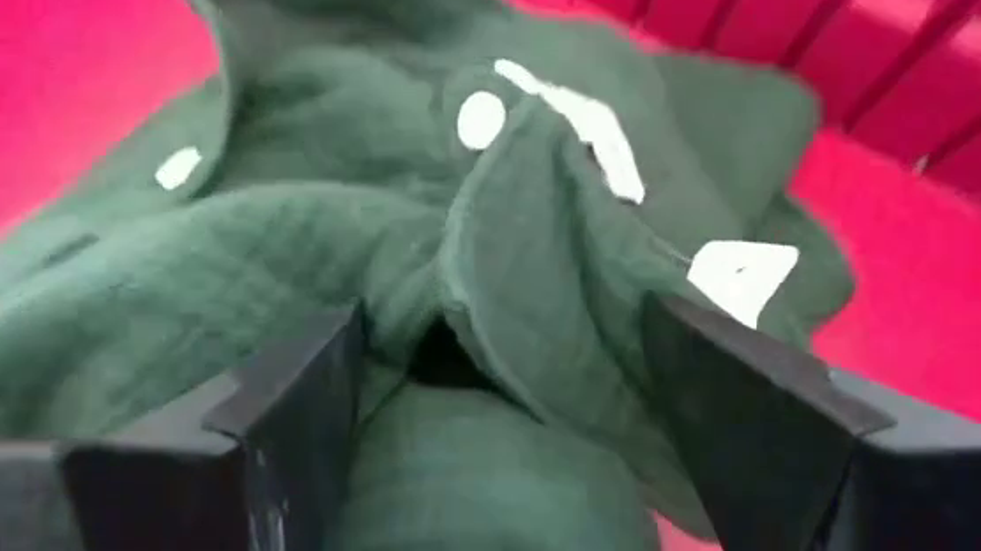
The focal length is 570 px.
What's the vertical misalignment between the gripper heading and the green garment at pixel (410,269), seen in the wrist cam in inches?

0.4 in up.

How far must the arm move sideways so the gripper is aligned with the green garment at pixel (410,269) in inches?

0.7 in to the left.

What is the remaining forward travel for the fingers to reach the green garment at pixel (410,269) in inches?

0.3 in.

